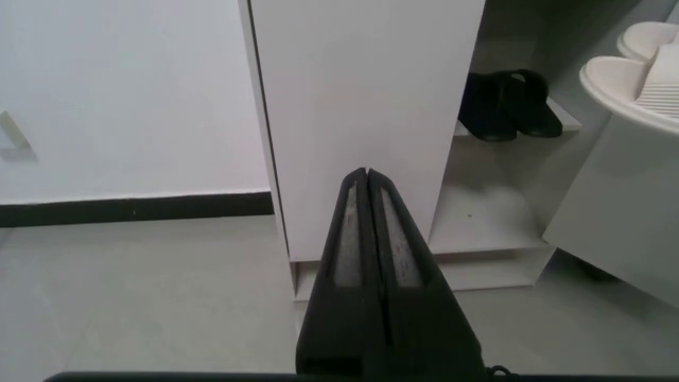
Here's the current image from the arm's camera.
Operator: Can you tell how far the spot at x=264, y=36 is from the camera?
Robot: 35.5 centimetres.
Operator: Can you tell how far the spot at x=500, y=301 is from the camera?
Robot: 72.3 centimetres.
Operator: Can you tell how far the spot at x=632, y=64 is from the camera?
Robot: 31.1 centimetres.
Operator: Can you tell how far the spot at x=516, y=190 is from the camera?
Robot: 74.5 centimetres.
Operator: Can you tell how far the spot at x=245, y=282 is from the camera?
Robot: 73.9 centimetres.
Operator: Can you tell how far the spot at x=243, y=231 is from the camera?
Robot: 83.1 centimetres.
